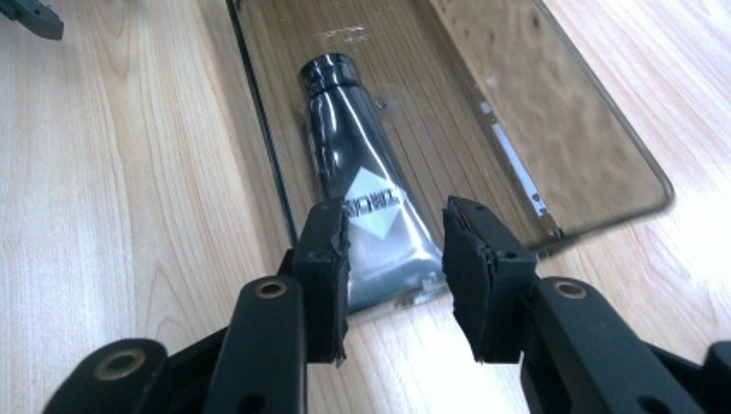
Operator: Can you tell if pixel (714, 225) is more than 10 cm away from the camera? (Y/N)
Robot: Y
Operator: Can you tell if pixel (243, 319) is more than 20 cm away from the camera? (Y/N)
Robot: N
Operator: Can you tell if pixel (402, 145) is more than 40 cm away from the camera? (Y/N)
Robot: N
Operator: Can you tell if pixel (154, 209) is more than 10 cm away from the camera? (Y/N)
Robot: Y
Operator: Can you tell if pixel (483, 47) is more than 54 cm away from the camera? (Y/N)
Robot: N
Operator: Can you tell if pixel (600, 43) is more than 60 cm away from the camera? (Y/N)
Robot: N
